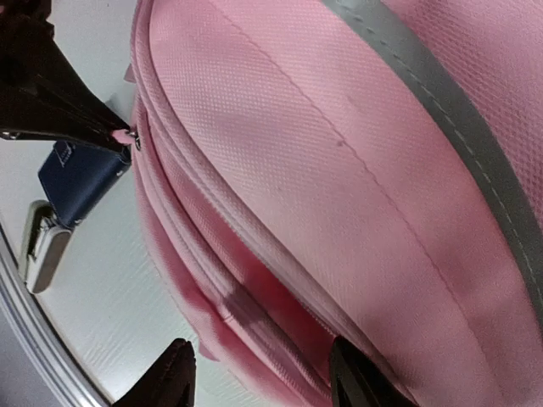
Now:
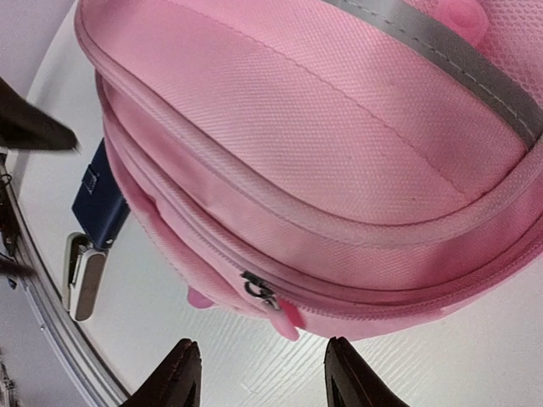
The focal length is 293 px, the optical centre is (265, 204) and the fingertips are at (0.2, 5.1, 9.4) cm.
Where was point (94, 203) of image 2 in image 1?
[65, 177]
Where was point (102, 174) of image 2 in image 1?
[78, 147]
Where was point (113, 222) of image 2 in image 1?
[85, 202]
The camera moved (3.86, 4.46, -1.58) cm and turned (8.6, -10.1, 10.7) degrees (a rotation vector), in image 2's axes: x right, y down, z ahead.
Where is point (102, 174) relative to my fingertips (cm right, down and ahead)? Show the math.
In image 1: (78, 147)
Lens distortion: large, but it has little effect on this depth
Without the rotation = (78, 147) rotated by (-8.6, 10.1, -10.7) degrees = (142, 222)
Disparity in y = 222 - 174 = 48 px
Pixels from centre = 222 - 204 = 18 px
Depth = (focal length × move down - pixels from centre × move ahead) / disparity = (293 × 4.46 - 18 × (-1.58)) / 48 = (1306.78 - (-28.44)) / 48 = 1335.22 / 48 = 27.8 cm
Right of the camera ≈ -17.3 cm
Down from the camera ≈ -3.2 cm
Offset = (right, down, depth) - fingertips = (-17.3, -3.2, 27.8) - (0.2, 5.1, 9.4) = (-17.5, -8.3, 18.4) cm
Between the fingers? no
